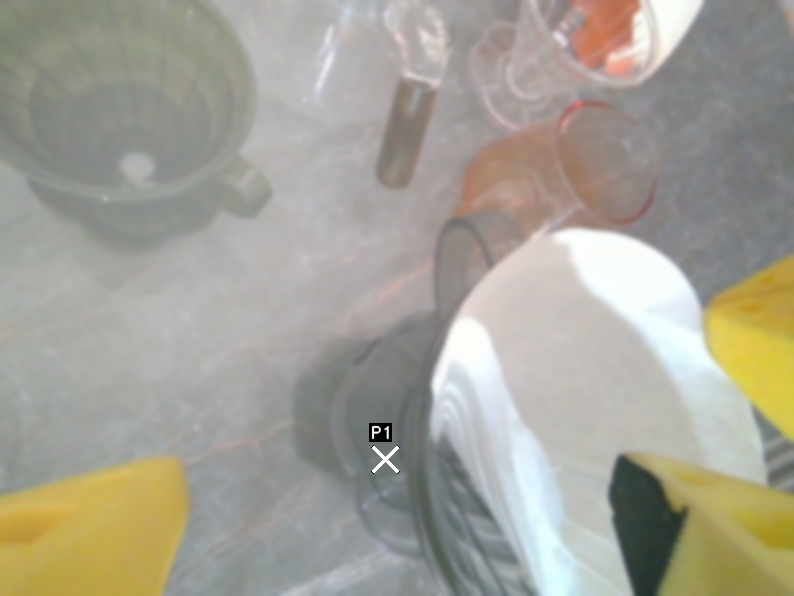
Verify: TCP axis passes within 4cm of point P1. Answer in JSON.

{"estimate": false}

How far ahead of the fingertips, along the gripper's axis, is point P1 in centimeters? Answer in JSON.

{"estimate_cm": 6.5}

